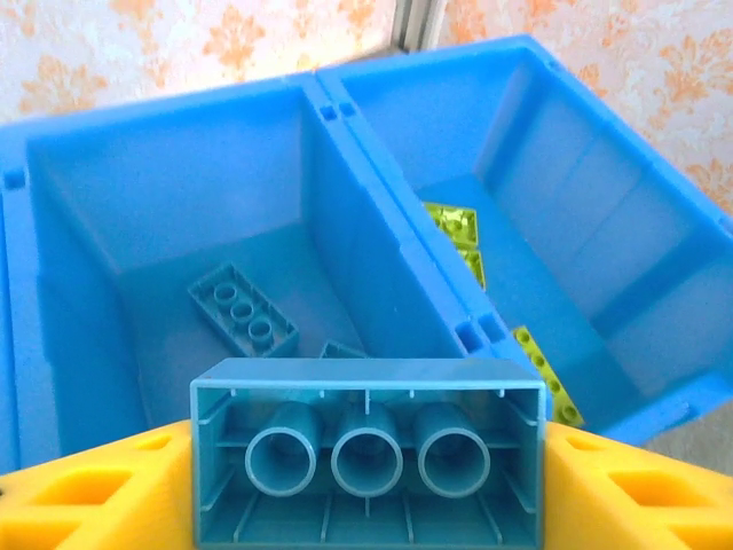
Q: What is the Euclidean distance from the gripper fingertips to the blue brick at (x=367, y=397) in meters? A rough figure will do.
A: 0.02
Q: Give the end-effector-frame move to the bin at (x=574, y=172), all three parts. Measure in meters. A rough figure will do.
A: right 0.13 / up 0.01 / forward 0.22
